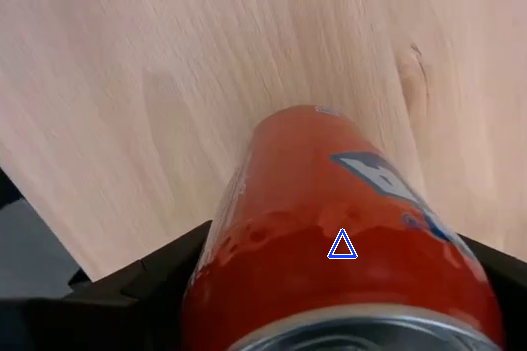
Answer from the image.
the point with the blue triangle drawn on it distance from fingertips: 5cm
